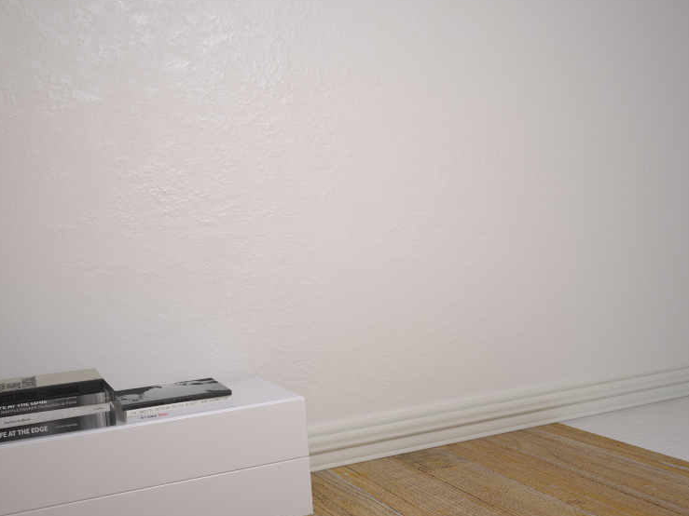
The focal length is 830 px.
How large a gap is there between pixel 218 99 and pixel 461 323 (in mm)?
1390

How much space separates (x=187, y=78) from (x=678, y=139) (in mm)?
2437

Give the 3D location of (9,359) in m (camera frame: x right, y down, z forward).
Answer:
(-1.14, 0.35, 2.83)

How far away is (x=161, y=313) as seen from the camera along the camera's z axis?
3.04m

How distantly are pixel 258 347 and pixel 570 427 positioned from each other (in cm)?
148

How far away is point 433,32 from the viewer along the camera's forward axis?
350 cm

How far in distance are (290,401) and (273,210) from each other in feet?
2.76

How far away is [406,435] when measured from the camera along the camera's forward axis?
3.44 metres

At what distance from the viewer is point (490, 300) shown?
3631mm

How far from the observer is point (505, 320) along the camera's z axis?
3.67 meters

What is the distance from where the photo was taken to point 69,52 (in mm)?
2902

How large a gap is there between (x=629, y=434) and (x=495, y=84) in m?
1.63

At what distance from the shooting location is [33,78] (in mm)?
2855

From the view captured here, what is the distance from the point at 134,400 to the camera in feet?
8.45

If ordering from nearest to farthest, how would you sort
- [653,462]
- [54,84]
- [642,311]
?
[54,84], [653,462], [642,311]

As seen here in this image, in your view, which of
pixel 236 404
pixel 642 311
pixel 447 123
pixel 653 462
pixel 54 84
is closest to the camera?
pixel 236 404

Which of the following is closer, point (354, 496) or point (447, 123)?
point (354, 496)

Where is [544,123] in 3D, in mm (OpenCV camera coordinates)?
(900, -607, 3737)

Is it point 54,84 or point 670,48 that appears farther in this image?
point 670,48

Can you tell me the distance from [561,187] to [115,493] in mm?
2371

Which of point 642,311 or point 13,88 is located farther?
point 642,311

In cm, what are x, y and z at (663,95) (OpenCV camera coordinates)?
(155, -79, 403)

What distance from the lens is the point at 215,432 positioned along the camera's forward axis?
2589 millimetres
